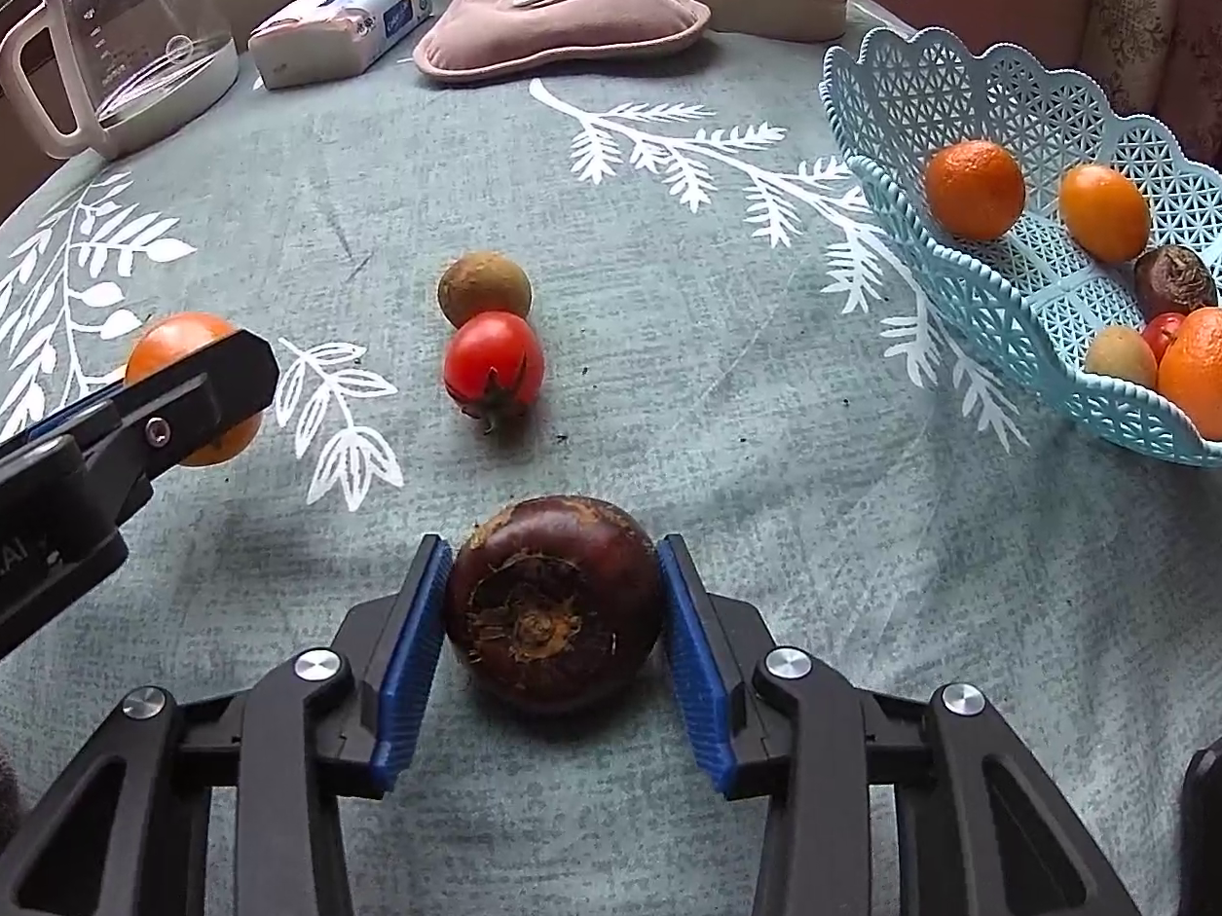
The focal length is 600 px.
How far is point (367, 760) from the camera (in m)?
0.063
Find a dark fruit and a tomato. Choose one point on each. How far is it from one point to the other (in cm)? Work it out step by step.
Dark fruit: pixel (556, 583), depth ≈ 10.1 cm
Tomato: pixel (492, 368), depth ≈ 14.4 cm
Offset in the image plane ≈ 4.3 cm
Depth offset = 14.4 - 10.1 = 4.3 cm
Straight-line distance = √(offset in the image plane² + depth offset²) = √(4.3² + 4.3²) = 6.1 cm
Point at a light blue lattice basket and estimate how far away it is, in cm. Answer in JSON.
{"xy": [956, 95], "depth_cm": 18.8}
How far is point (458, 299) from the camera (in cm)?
16.6
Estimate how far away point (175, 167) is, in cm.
30.8
